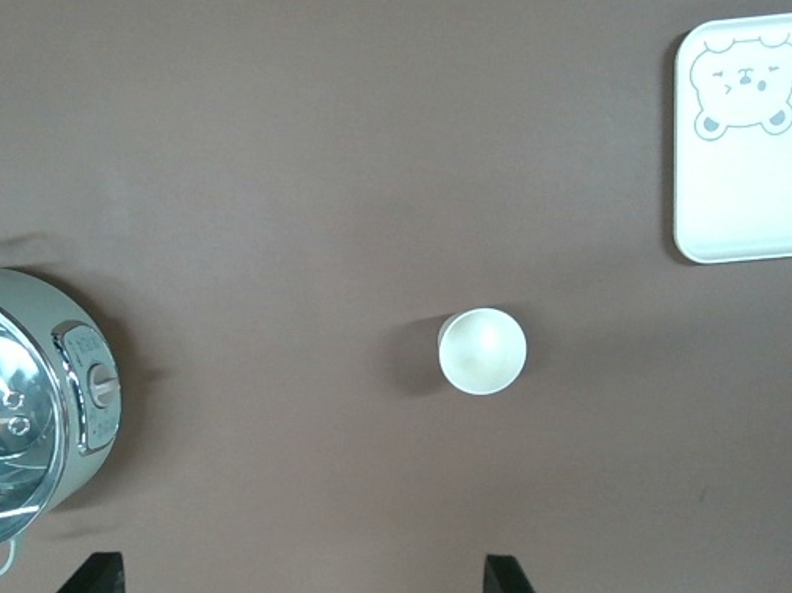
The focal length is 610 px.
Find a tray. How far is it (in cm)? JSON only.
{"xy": [758, 79], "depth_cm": 57.1}
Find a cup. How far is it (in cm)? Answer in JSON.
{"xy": [482, 343], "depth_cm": 54.8}
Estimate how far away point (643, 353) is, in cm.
62.1
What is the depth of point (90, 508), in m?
0.664
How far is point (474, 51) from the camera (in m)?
0.575
